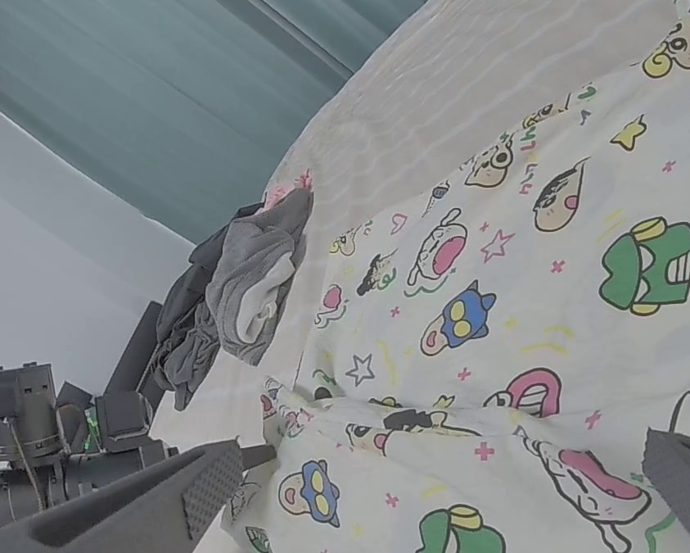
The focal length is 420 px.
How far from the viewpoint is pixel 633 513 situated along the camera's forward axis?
0.359 feet

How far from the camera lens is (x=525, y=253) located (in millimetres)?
229

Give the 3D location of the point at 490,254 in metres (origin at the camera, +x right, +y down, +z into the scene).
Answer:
(0.091, -0.013, 0.255)

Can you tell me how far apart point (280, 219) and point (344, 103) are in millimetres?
562

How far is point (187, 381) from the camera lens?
2.596ft

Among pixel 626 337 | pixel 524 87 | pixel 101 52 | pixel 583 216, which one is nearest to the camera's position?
pixel 626 337

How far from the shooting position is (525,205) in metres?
0.248

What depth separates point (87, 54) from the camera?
174.8 centimetres

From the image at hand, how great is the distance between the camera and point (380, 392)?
28.4 cm

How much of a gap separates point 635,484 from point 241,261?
584 mm

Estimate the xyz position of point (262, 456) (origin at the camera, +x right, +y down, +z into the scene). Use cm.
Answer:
(-6.3, 13.2, 30.7)

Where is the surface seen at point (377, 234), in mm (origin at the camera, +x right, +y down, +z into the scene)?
(31, -40, 407)

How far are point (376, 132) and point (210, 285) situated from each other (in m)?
0.345

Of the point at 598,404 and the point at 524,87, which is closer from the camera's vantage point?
the point at 598,404

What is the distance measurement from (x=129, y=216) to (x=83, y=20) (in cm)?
120.1

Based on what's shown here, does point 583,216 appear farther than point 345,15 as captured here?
No

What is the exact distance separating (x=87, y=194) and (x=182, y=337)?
2087 millimetres

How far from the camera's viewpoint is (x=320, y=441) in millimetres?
268

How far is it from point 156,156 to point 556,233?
7.693 feet

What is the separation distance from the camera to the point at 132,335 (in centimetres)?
242.0

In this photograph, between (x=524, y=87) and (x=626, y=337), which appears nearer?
(x=626, y=337)

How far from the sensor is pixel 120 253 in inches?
97.06

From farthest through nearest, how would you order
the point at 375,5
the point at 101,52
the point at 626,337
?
the point at 101,52
the point at 375,5
the point at 626,337
